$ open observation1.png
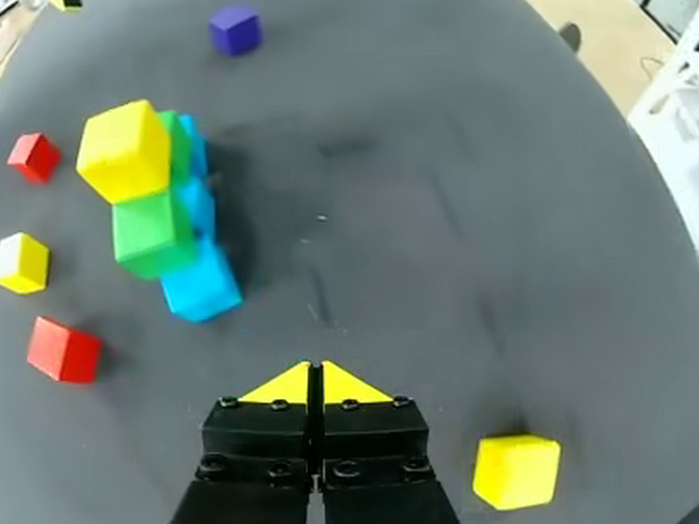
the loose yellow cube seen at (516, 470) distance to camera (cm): 12.9
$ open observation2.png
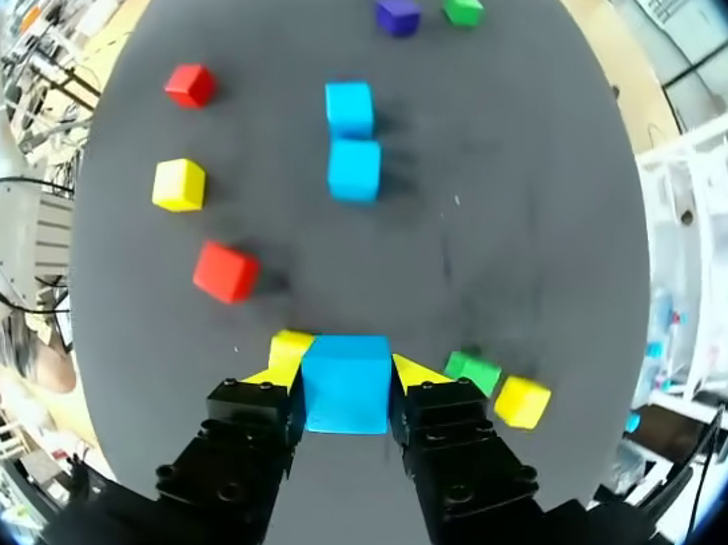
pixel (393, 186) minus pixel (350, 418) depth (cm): 10.7
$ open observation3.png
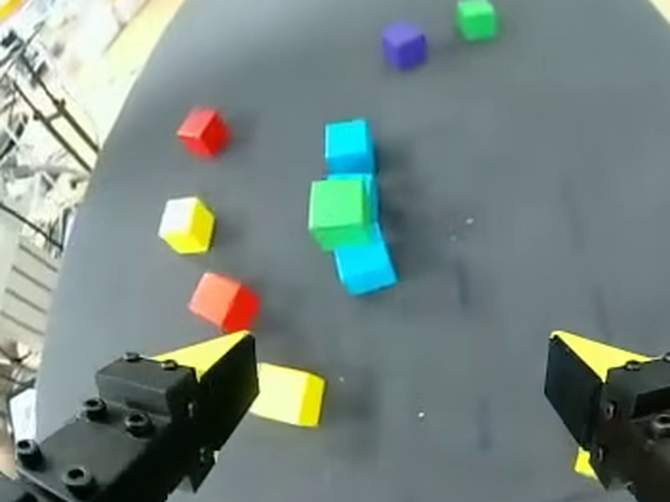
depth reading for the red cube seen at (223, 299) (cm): 24.5
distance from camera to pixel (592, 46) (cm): 29.4
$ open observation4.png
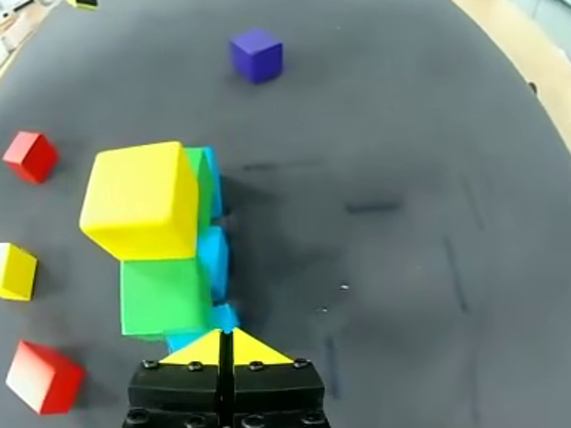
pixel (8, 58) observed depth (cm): 177.5
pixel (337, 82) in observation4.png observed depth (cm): 23.4
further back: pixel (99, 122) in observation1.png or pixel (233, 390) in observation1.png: pixel (233, 390) in observation1.png
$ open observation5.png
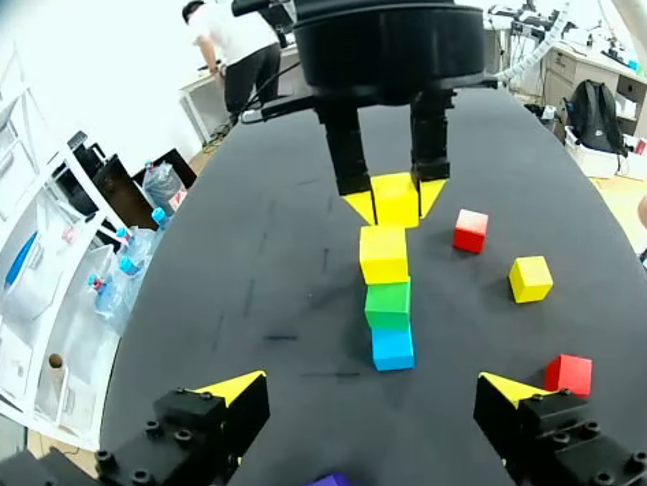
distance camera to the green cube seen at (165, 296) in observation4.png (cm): 9.8
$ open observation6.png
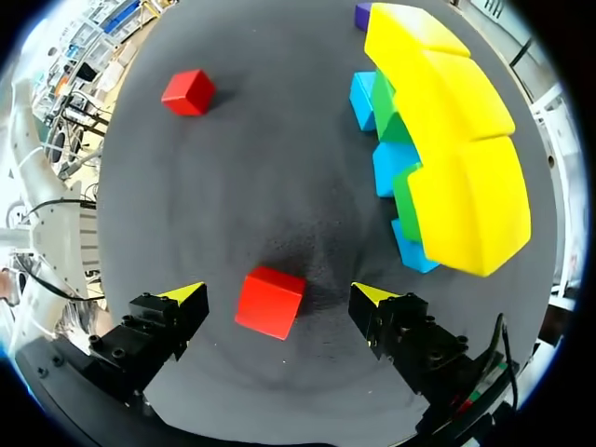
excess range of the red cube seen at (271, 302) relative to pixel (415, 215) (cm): 2.9
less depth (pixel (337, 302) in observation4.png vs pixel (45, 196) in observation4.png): pixel (337, 302) in observation4.png
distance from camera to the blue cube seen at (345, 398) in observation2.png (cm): 8.8
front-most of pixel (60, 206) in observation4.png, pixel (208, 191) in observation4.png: pixel (208, 191) in observation4.png
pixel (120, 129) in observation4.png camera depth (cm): 21.1
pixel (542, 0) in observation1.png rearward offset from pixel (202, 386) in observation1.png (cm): 140.5
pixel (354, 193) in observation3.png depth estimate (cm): 21.8
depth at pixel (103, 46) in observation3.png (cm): 238.4
